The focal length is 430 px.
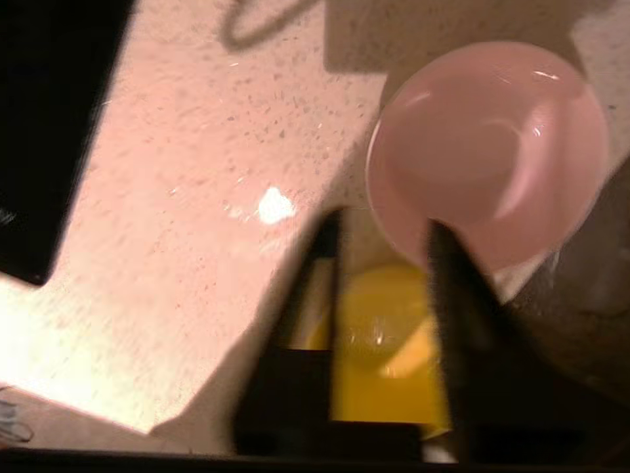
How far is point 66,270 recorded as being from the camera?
29.4 centimetres

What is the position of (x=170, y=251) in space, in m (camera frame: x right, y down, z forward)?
(-0.094, 0.010, 0.286)

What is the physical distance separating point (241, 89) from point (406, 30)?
9.7 centimetres

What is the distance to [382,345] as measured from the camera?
0.989 feet

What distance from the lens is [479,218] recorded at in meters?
0.27

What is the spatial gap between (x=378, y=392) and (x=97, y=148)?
9.81 inches

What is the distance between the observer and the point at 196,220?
277 mm

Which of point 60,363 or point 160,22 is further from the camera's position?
point 60,363

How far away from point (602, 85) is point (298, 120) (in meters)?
0.18

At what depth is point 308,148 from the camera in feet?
0.84

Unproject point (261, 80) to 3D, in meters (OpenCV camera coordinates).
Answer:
(-0.029, -0.087, 0.242)

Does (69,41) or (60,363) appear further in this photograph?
(60,363)

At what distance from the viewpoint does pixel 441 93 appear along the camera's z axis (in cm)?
23.9

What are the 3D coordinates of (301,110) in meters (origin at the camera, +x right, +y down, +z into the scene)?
(-0.007, -0.072, 0.247)

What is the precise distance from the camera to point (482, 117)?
0.24 metres

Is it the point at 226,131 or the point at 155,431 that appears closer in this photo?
the point at 226,131

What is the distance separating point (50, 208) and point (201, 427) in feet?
0.65

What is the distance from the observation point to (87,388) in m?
0.34

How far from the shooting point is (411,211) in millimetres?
265

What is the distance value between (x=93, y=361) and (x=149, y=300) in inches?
3.02

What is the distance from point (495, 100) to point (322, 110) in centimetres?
10.0
